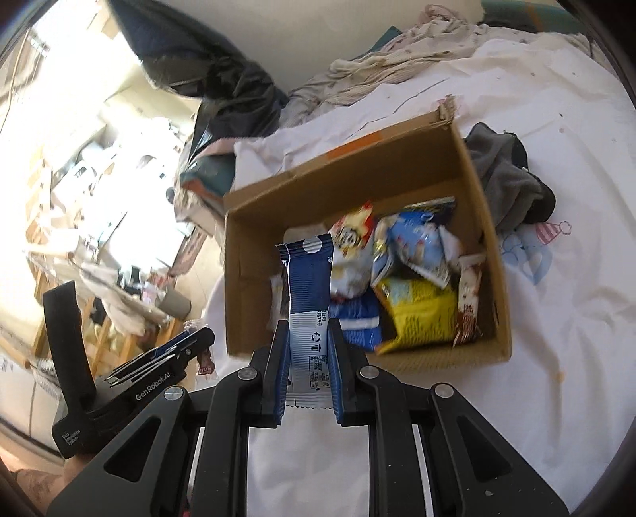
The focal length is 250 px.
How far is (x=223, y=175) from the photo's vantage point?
59.3cm

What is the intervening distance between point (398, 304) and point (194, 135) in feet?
3.291

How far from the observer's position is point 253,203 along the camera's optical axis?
28.1cm

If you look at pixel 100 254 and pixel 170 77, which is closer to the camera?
pixel 170 77

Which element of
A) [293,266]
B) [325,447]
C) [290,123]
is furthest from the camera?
[290,123]

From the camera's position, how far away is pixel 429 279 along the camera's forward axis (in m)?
0.199

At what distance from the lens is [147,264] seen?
2.146 metres

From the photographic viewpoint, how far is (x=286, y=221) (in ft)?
1.102

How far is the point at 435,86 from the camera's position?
45.3 cm

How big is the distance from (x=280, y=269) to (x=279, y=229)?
0.199 feet

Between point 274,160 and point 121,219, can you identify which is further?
point 121,219

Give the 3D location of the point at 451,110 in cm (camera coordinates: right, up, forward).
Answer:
(11.7, 12.6, 14.5)

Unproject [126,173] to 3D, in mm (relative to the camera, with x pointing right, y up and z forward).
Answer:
(-2118, 1070, 2129)

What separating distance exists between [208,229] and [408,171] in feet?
3.243

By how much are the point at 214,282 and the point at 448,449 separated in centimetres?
174.0

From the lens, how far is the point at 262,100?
714mm

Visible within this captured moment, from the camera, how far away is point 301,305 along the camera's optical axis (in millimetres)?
122

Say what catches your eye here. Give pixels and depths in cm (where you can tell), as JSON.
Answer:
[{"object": "grey cloth", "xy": [512, 175]}, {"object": "box", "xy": [469, 353], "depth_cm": 14.7}]
